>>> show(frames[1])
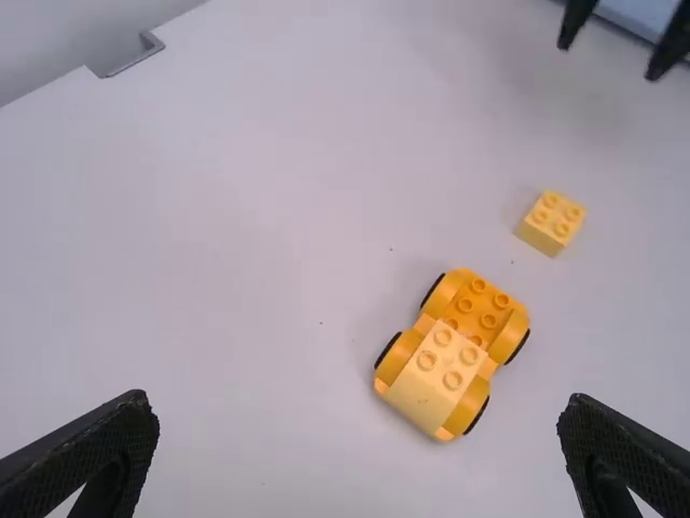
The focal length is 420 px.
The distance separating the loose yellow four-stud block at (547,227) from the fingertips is 23.4 centimeters.
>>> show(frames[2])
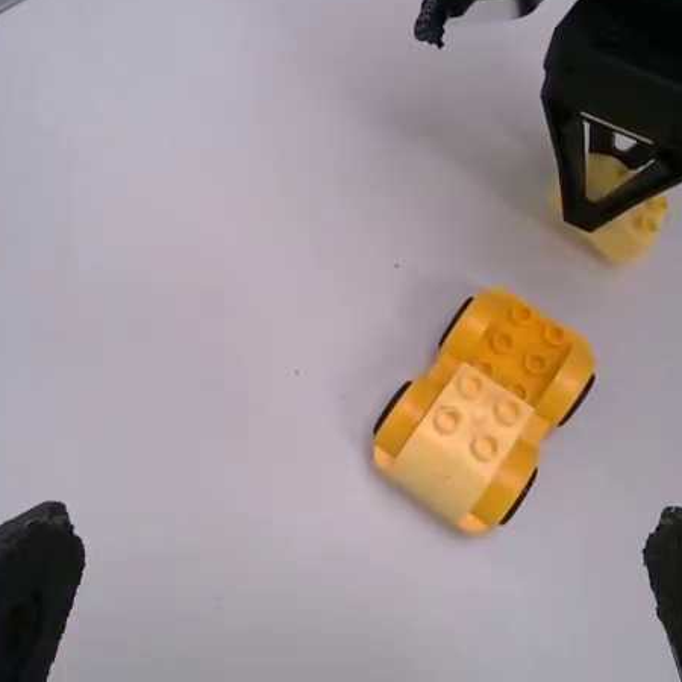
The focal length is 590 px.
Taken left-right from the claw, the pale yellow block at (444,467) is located 3.0 centimeters to the right.
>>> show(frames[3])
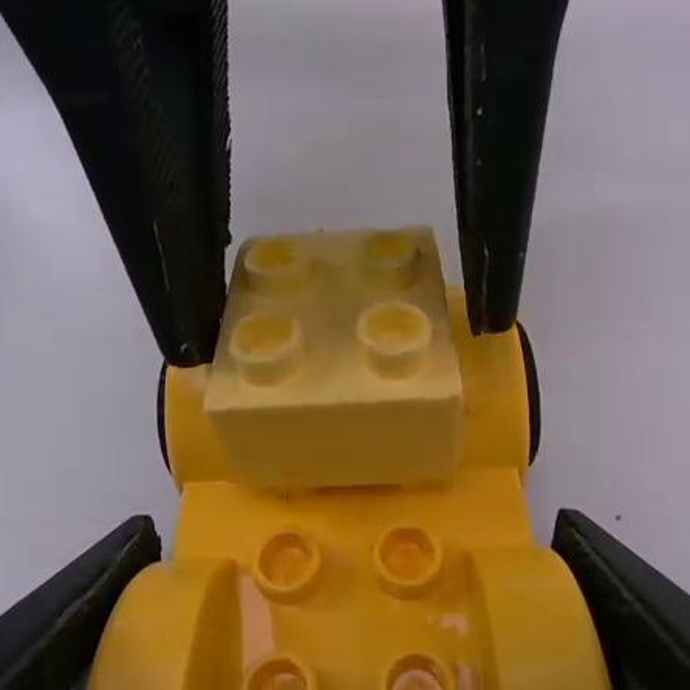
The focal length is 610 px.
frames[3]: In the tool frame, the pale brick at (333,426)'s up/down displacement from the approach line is 2.6 centimeters up.
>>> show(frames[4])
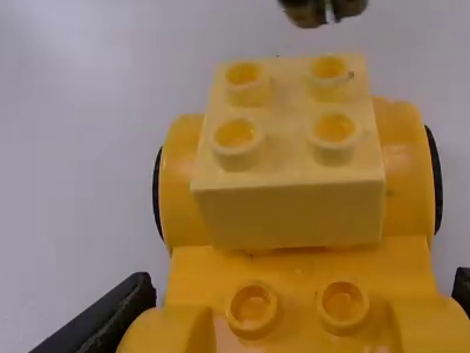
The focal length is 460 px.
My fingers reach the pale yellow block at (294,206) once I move 0.2 centimeters to the left, 2.5 centimeters up and 0.3 centimeters back.
